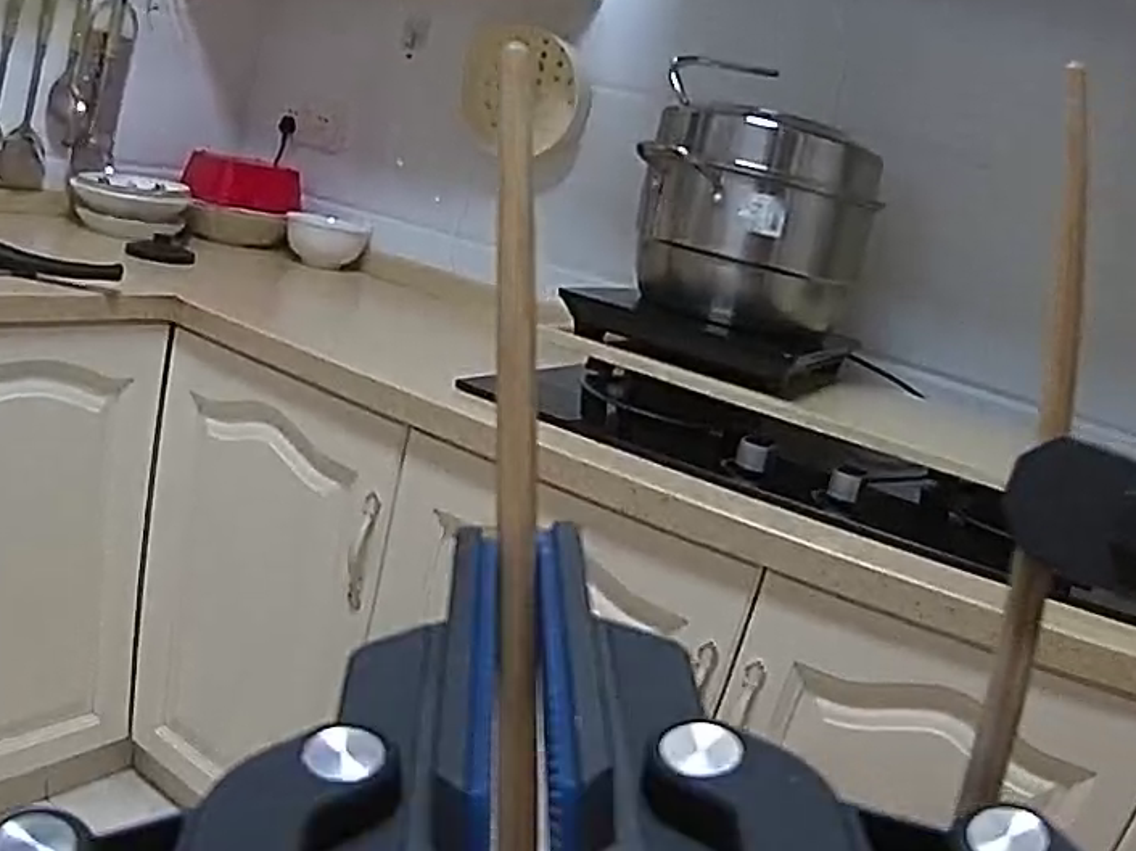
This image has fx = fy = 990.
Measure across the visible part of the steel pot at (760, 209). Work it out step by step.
Physical span ~ 27.1 cm
Edge pixels: (647, 166), (867, 238)
Apparent span = sqrt((867 - 647)**2 + (238 - 166)**2) = 231 px
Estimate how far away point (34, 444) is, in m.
1.11
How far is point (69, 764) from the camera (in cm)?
125.2
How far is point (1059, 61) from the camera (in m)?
1.18
